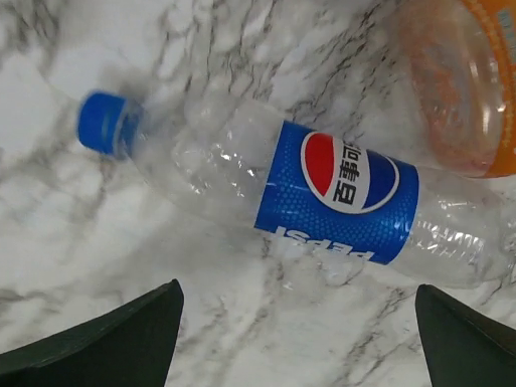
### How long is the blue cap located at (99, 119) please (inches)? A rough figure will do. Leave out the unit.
1

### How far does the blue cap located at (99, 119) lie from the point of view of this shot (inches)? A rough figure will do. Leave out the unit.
7

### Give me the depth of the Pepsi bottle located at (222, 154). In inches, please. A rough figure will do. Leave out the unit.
9

